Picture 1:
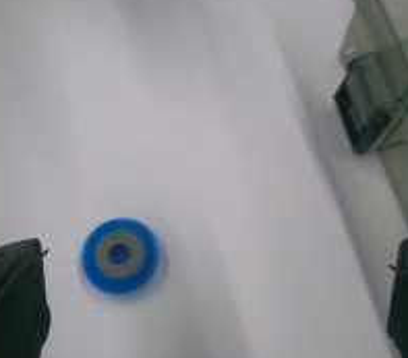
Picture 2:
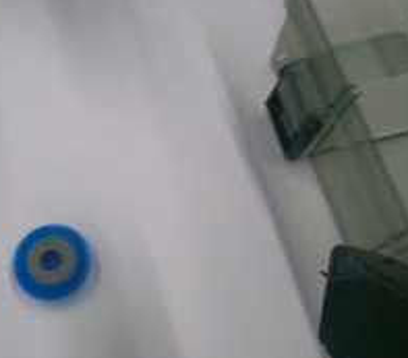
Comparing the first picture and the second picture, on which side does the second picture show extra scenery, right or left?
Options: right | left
right
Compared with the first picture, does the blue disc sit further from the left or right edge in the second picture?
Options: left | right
right
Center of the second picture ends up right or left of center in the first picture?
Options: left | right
right
